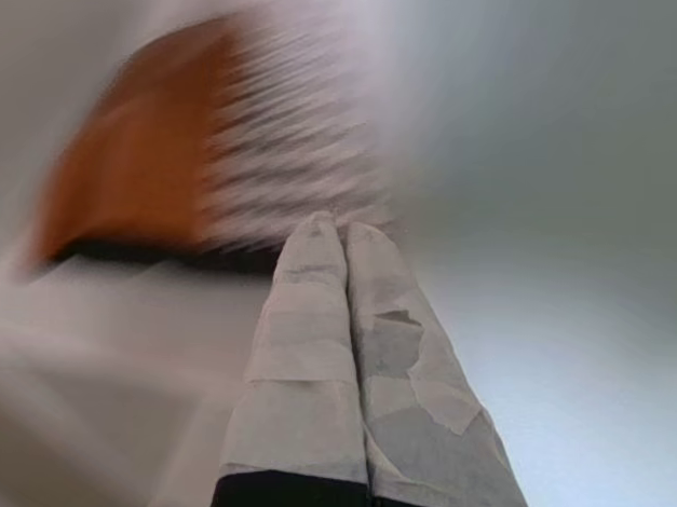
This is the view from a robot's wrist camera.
**Please tell me whether the blurred cushion at (x=163, y=138) or the spot at (x=650, y=487) is farther from the camera.**
blurred cushion at (x=163, y=138)

**Check whether the distance from the camera to the spot at (x=640, y=320) is below 63 centimeters. Yes or no?**
Yes.

**What's the depth of the spot at (x=560, y=328) in this frame in cm? Number only.**
48.1

**Figure out whether the spot at (x=560, y=463) or the spot at (x=126, y=392) is nearer the camera.**
spot at (x=560, y=463)

**How far into the scene is the spot at (x=70, y=207), counting from the camera in cm? Number only.**
53.0

**How far away does the spot at (x=163, y=452) sit from the point where this was shot in cm? Number only.**
97.0

